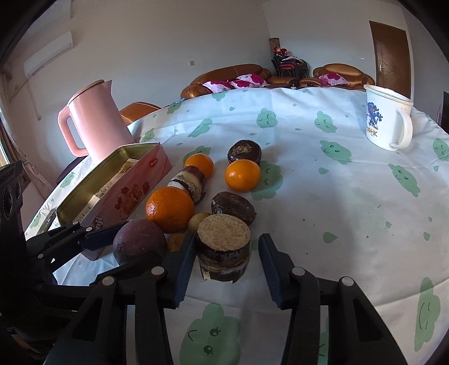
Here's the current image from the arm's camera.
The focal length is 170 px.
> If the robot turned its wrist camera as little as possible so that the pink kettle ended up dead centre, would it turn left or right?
left
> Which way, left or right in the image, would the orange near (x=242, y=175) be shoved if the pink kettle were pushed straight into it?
right
